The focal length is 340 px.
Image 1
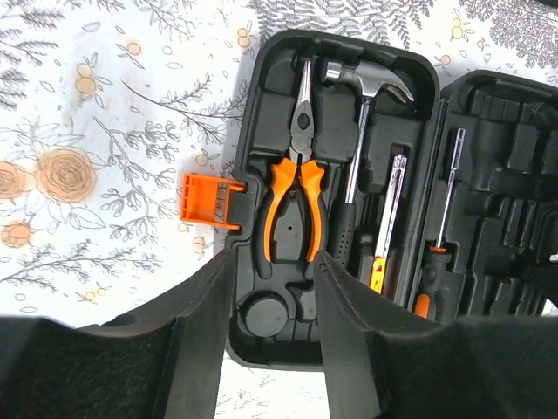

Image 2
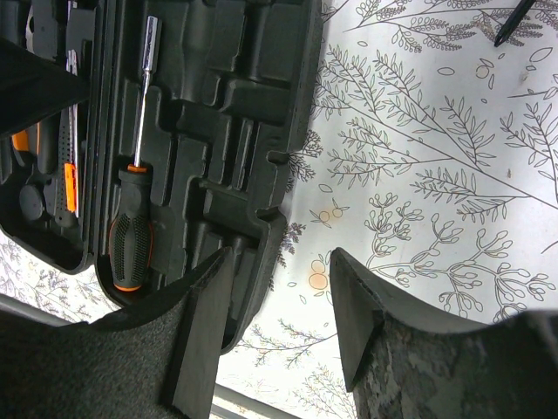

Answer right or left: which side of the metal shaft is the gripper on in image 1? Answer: left
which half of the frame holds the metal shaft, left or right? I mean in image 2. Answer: left
